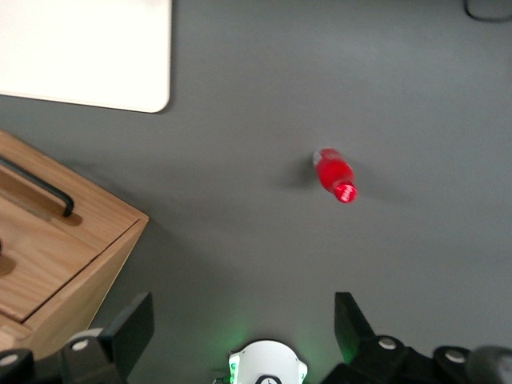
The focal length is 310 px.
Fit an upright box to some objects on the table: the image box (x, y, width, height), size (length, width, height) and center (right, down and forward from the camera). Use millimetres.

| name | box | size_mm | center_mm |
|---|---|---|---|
| red bottle | [313, 148, 45, 55] | [44, 42, 188] | [119, -39, 492] |

